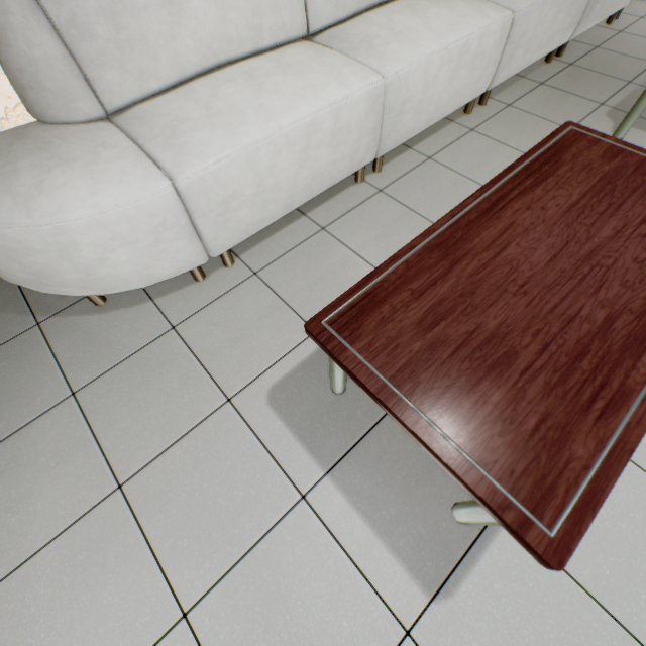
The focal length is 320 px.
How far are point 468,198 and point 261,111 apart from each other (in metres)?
0.97

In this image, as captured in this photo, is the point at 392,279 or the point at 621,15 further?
the point at 621,15

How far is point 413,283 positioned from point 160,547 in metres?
1.26

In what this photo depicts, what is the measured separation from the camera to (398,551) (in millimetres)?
1106

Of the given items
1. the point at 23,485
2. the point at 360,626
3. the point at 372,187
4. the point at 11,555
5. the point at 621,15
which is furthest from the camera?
the point at 621,15

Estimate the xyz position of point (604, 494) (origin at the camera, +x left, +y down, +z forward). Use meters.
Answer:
(-0.62, 0.38, 0.71)

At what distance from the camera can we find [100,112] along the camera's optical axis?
144cm

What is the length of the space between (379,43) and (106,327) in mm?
2089

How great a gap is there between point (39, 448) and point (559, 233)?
7.08 ft

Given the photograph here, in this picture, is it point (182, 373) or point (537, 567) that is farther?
point (182, 373)

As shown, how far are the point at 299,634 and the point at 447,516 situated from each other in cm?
61

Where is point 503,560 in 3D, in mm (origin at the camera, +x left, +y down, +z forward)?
(-604, 797, 1083)

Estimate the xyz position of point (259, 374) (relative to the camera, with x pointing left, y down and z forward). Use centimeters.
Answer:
(29, 23, 146)

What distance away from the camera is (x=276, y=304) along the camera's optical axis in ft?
5.44

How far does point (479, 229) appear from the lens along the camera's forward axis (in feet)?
3.75

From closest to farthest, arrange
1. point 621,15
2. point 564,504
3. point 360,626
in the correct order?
point 564,504
point 360,626
point 621,15

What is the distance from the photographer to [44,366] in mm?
1519

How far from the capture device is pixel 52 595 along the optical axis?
108 cm

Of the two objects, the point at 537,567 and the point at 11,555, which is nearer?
the point at 537,567

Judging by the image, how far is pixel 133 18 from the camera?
4.44 feet

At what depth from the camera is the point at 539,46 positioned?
248 centimetres

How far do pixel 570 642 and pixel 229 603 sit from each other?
3.47 ft

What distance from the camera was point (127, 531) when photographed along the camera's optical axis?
3.82 ft
